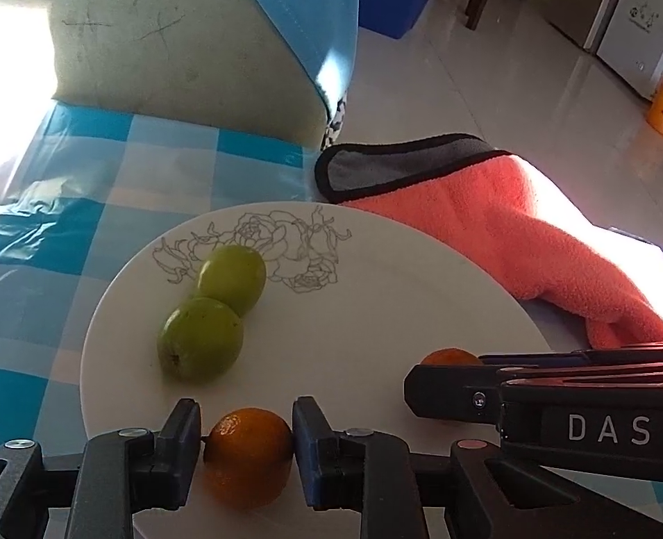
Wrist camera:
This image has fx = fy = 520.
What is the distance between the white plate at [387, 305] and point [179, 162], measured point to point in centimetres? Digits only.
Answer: 15.1
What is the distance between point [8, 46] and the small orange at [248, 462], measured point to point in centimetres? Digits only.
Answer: 30.9
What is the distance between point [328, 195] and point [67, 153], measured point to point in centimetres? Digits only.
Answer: 15.9
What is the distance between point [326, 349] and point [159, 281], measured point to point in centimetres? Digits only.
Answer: 7.7
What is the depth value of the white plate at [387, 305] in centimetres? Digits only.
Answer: 24.6
